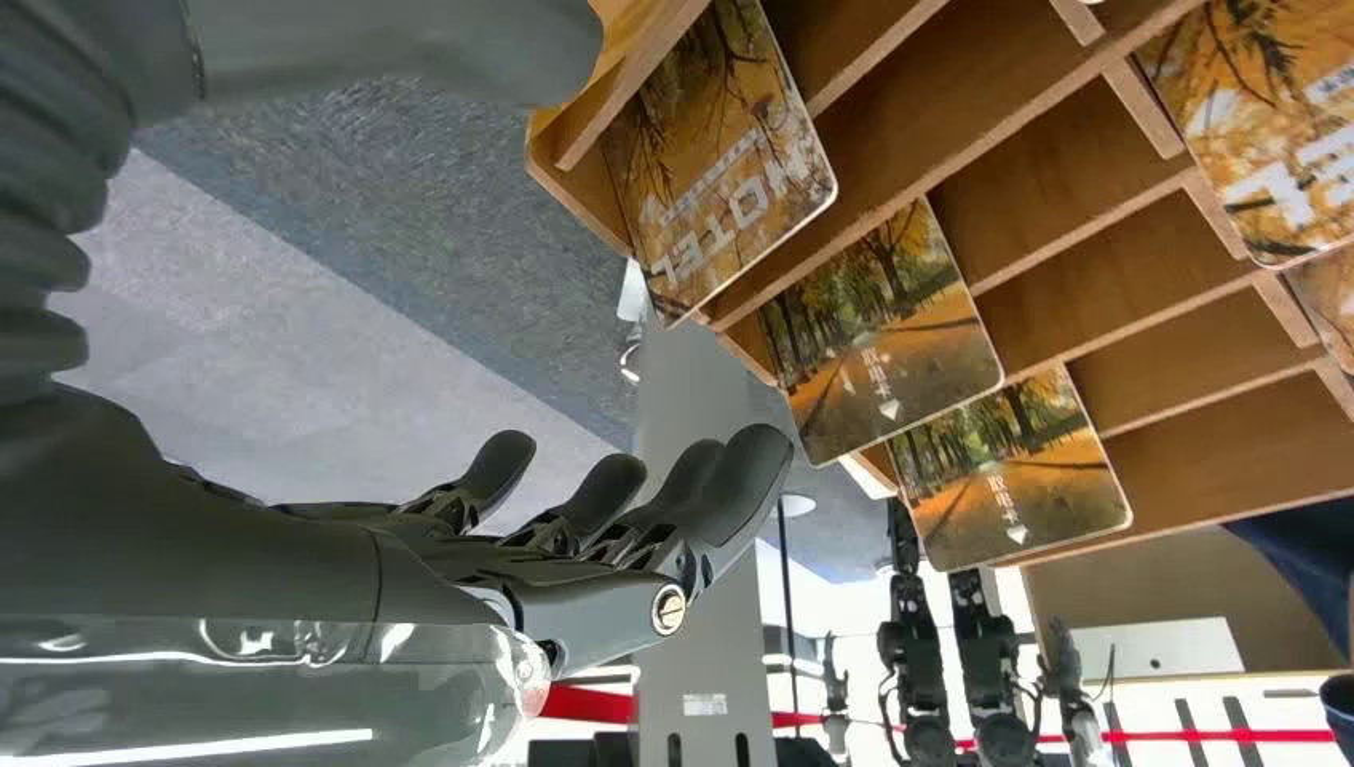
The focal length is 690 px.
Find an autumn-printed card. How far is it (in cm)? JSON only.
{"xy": [877, 334], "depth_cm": 15.8}
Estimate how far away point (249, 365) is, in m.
1.834
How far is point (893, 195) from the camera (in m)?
0.138
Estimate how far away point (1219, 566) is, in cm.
202.5
